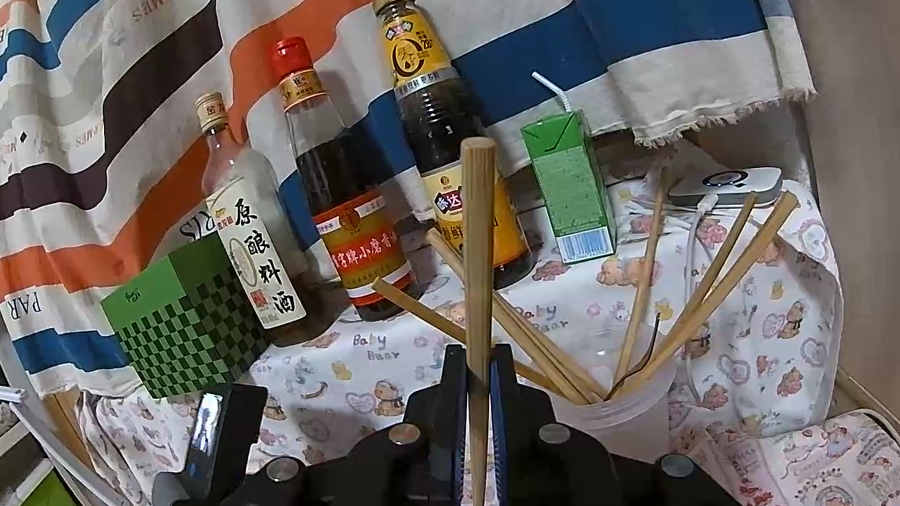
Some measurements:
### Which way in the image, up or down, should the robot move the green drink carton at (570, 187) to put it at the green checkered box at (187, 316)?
down

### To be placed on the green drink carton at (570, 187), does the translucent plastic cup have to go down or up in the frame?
up

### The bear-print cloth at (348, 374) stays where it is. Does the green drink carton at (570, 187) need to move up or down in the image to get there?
down

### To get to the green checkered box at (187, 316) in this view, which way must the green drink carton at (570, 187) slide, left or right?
left

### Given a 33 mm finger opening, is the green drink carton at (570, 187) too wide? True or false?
true

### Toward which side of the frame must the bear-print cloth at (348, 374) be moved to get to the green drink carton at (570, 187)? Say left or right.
right

